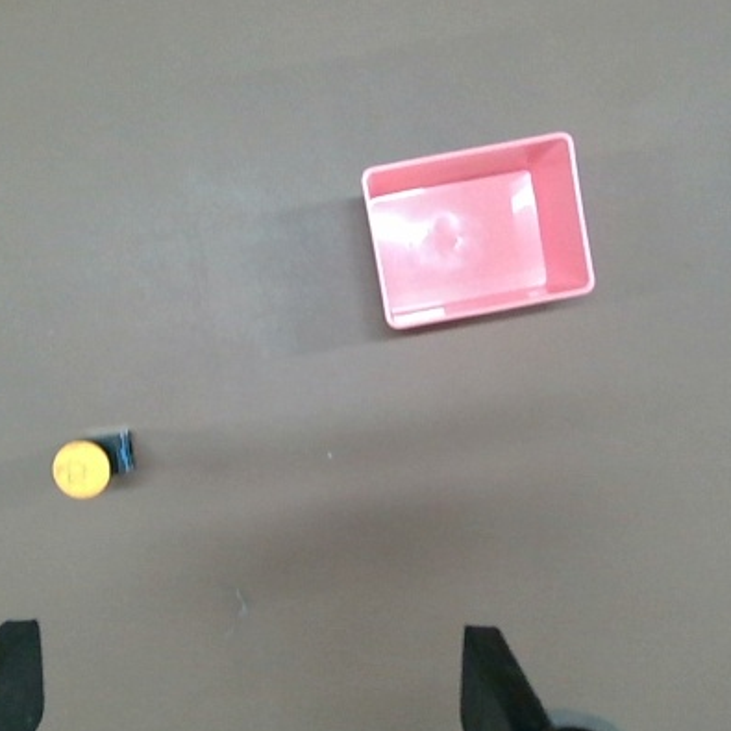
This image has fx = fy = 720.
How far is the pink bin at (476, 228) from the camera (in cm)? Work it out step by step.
True span ≈ 15.2 cm
Edges: (373, 250), (581, 212)
Span in pixels = √((581 − 373)² + (250 − 212)²) = 211 px
Distance = focal length × true span ÷ span in pixels = 720 × 15.2 ÷ 211 = 51.9 cm
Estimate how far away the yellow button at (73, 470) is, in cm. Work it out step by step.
True span ≈ 3.9 cm
Edges: (52, 470), (110, 470)
Span in pixels = 110 − 52 = 58 px
Distance = focal length × true span ÷ span in pixels = 720 × 3.9 ÷ 58 = 48.4 cm
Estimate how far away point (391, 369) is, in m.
0.559
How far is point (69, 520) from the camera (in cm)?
57.0
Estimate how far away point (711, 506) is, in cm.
56.9
